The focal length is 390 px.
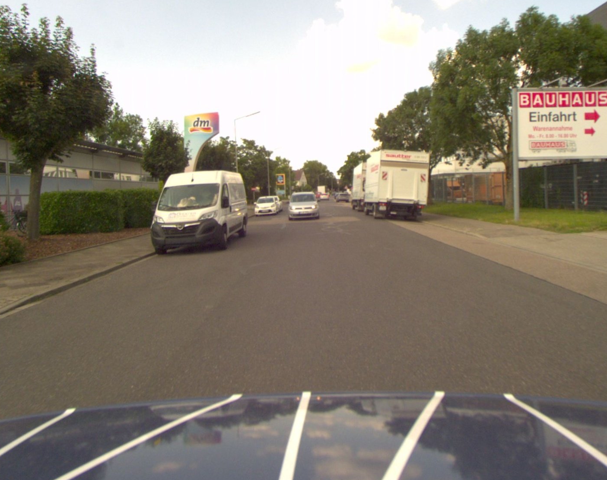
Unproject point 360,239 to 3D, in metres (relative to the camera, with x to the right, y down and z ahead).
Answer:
(1.97, -0.09, 13.71)

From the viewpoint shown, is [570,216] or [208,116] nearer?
[570,216]

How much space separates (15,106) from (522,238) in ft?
53.4

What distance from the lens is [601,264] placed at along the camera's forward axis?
8.89 meters

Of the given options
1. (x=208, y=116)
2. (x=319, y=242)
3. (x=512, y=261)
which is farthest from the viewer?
(x=208, y=116)

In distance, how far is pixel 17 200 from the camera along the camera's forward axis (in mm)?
19581

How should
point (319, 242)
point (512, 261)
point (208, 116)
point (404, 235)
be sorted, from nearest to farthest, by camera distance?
point (512, 261), point (319, 242), point (404, 235), point (208, 116)

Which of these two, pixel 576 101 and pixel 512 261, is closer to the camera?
pixel 512 261

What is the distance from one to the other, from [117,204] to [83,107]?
5743 millimetres

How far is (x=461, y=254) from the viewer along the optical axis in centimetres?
1029

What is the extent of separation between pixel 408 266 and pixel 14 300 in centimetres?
755

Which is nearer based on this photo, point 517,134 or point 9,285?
point 9,285

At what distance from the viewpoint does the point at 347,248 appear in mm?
11559

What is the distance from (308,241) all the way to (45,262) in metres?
7.63

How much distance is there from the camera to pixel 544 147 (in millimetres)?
15790

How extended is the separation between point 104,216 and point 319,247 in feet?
33.7

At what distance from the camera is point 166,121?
80.4ft

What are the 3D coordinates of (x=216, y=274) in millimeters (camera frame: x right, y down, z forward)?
(-1905, 703, 8745)

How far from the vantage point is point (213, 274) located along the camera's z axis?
8.72 m

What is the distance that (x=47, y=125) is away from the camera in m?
11.3

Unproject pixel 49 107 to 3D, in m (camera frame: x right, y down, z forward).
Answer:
(-8.14, -4.26, 12.27)

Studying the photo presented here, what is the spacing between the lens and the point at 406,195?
2021cm

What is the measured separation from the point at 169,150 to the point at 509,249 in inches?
783
